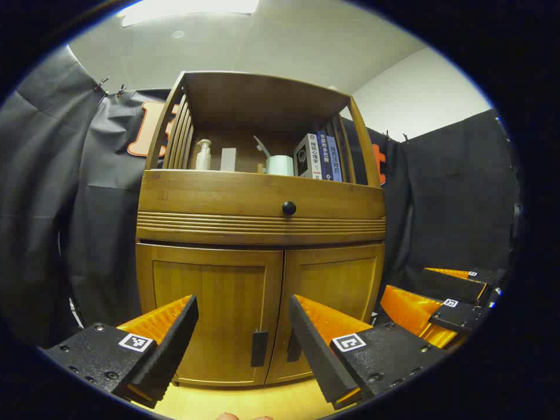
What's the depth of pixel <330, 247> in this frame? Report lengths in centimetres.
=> Approx. 35.1 cm
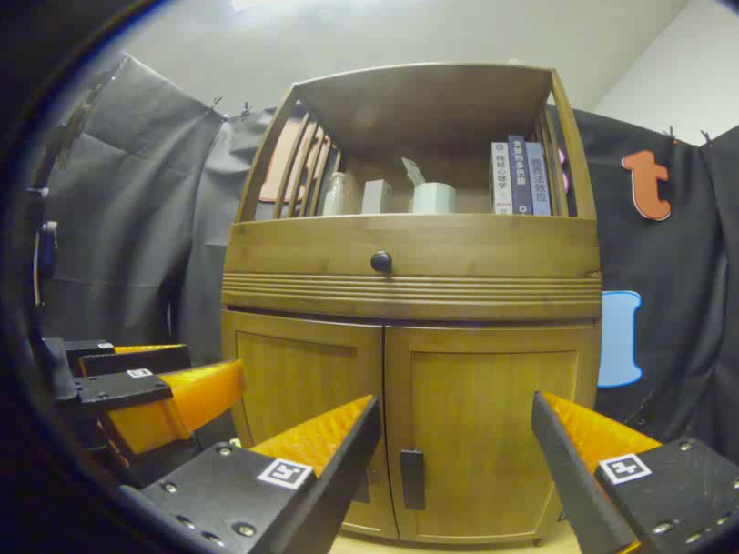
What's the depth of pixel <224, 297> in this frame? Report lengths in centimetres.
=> Approx. 45.4 cm
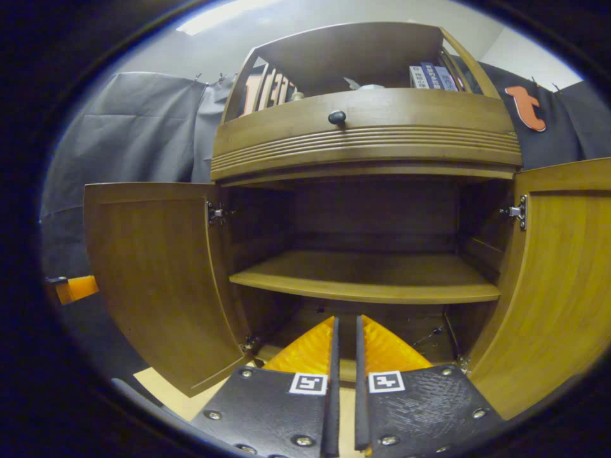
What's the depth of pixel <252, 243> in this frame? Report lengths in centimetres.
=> Approx. 47.9 cm
